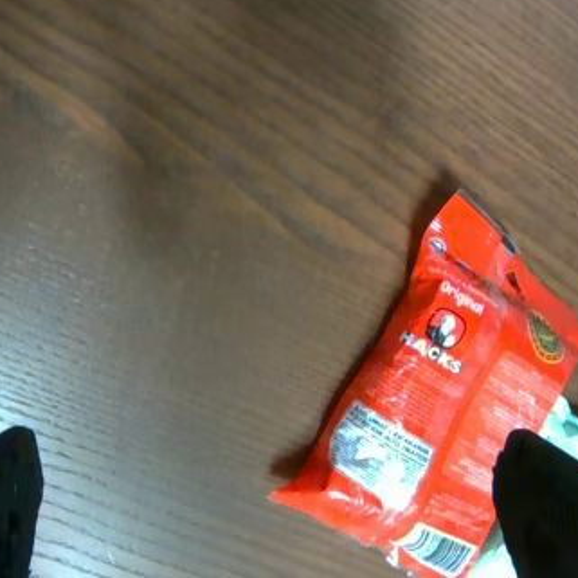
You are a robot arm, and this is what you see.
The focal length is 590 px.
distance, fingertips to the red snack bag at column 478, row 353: 195 mm
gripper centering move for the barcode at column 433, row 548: 79 mm right; 168 mm down
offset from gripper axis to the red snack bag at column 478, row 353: 97 mm right; 84 mm down
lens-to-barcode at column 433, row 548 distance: 269 mm
